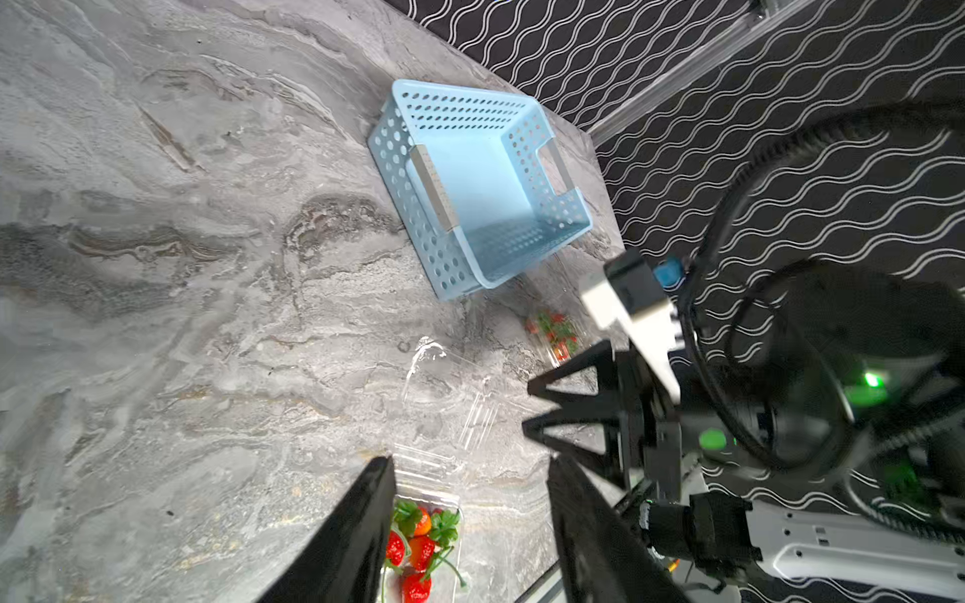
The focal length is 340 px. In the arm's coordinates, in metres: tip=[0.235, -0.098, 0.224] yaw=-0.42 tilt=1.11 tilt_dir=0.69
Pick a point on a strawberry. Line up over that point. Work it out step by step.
Strawberry: at (413, 583)
Spot straight below the gripper: (275, 471)
Error right in the image ≈ 0.114 m
Error up in the image ≈ -0.075 m
Image right, in the arm's axes = (cos(yaw), sin(yaw)) = (cos(-0.42), sin(-0.42)) = (0.913, -0.408)
Image up, in the arm's axes = (-sin(yaw), cos(yaw)) = (0.408, 0.913)
Move = error right · image right + error up · image up = 0.114 · (0.913, -0.408) + (-0.075) · (0.408, 0.913) = (0.073, -0.115) m
Target = tip + move = (0.235, -0.098) + (0.073, -0.115) = (0.308, -0.213) m
Distance to move = √(0.073² + (-0.115)²) = 0.136 m
Lined up already (within 0.02 m)? 0.136 ≥ 0.02, so no
